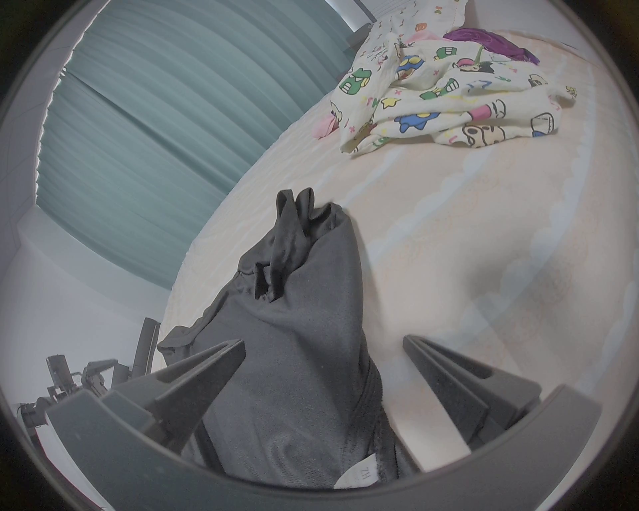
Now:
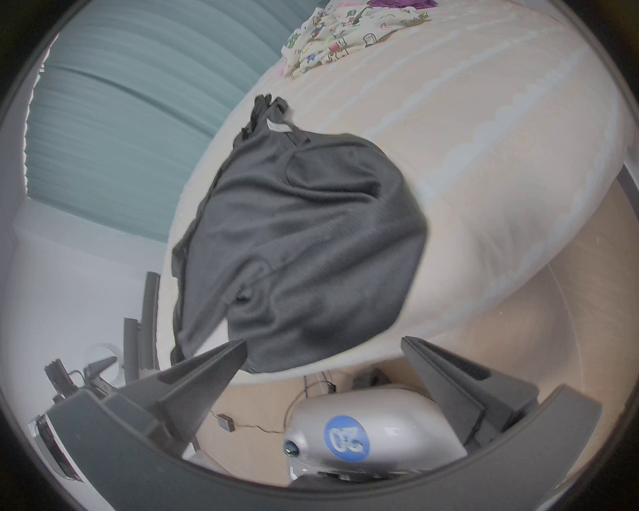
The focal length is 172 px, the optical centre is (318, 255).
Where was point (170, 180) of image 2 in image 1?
[177, 230]
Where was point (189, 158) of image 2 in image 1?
[200, 210]
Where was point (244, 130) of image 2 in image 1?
[259, 263]
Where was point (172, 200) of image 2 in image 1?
[179, 250]
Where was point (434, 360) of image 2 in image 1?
on the gripper
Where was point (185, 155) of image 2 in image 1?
[195, 206]
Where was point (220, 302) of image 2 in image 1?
out of view
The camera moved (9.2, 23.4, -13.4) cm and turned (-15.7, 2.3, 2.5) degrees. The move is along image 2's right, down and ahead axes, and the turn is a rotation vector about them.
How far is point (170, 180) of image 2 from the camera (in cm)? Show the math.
Same point in image 1: (177, 230)
Lens distortion: too large to triangulate
Depth ≈ 138.3 cm
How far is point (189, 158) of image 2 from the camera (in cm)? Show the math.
Same point in image 1: (200, 210)
Lens distortion: too large to triangulate
Depth ≈ 130.0 cm
